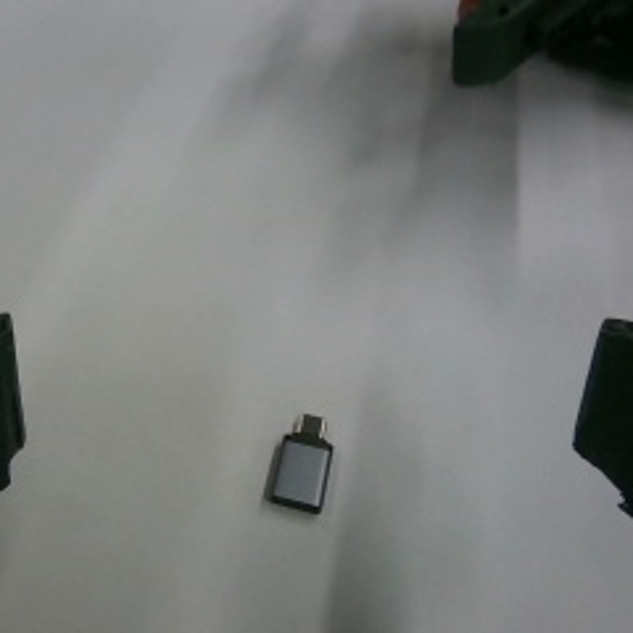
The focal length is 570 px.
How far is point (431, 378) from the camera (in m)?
0.179
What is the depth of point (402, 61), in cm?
27.4
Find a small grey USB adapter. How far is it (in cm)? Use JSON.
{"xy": [304, 452], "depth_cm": 15.8}
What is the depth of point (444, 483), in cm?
16.0
